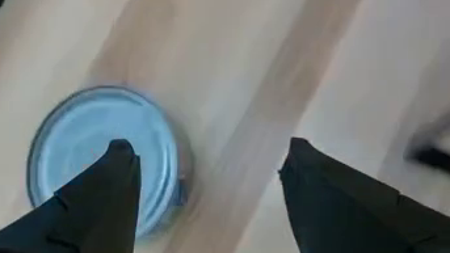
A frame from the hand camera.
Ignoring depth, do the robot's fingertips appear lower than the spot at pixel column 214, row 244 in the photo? no
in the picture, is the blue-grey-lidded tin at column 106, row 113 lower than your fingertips no
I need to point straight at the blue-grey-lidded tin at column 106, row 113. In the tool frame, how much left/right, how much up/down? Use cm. left 4.7 cm, then down 4.1 cm
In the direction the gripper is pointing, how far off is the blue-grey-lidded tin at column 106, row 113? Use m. 0.129 m
